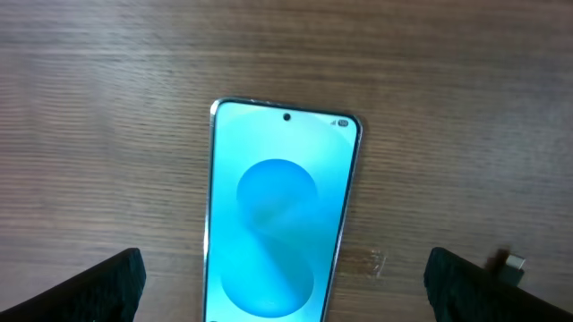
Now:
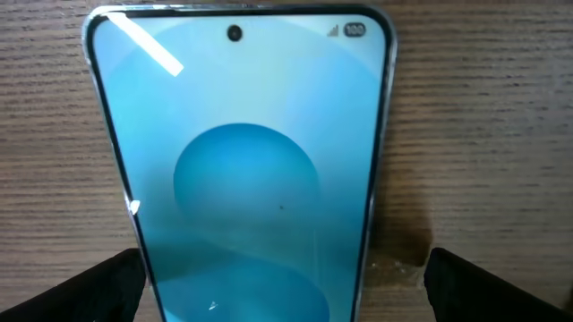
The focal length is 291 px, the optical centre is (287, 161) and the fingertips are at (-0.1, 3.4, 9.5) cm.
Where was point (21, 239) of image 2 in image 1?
[135, 216]
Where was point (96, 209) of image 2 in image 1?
[187, 202]
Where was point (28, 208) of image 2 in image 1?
[147, 197]
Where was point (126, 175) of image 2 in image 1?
[212, 182]
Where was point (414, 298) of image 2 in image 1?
[375, 284]
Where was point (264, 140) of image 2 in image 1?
[292, 169]
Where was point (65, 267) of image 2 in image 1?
[155, 239]
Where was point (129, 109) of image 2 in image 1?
[226, 146]
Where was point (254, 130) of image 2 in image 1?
[287, 163]
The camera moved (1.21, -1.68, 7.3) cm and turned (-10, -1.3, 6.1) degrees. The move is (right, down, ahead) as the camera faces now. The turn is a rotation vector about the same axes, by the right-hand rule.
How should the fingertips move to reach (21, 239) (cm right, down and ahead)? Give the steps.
Match in image 1: (135, 216)
Lens distortion: small
Without the rotation = (135, 216) rotated by (10, 1.3, -6.1) degrees = (150, 179)
Parallax in x = 150 - 21 = 129 px
Pixels from centre = 150 - 287 = -137 px
Depth = (focal length * move right - pixels from centre * move ahead) / parallax = (291 * 1.21 - (-137) * 7.3) / 129 = (352.11 - (-1000.1)) / 129 = 1352.21 / 129 = 10.5 cm
Right of the camera = (x - centre x) * depth / focal length = (21 - 287) * 10.5 / 291 = -9.6 cm
Down from the camera = (y - centre y) * depth / focal length = (239 - 161) * 10.5 / 291 = 2.8 cm
From the fingertips = (right, down, depth) - fingertips = (-9.6, 2.8, 10.5) - (-0.1, 3.4, 9.5) = (-9.5, -0.6, 1.0) cm
Would closing now pinch that exact spot? no
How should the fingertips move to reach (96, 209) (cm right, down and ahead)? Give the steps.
Match in image 1: (187, 202)
Lens distortion: small
Without the rotation = (187, 202) rotated by (10, 1.3, -6.1) degrees = (198, 161)
Parallax in x = 198 - 96 = 102 px
Pixels from centre = 198 - 287 = -89 px
Depth = (focal length * move right - pixels from centre * move ahead) / parallax = (291 * 1.21 - (-89) * 7.3) / 102 = (352.11 - (-649.7)) / 102 = 1001.81 / 102 = 9.8 cm
Right of the camera = (x - centre x) * depth / focal length = (96 - 287) * 9.8 / 291 = -6.4 cm
Down from the camera = (y - centre y) * depth / focal length = (209 - 161) * 9.8 / 291 = 1.6 cm
From the fingertips = (right, down, depth) - fingertips = (-6.4, 1.6, 9.8) - (-0.1, 3.4, 9.5) = (-6.3, -1.8, 0.3) cm
Would closing now pinch that exact spot? no
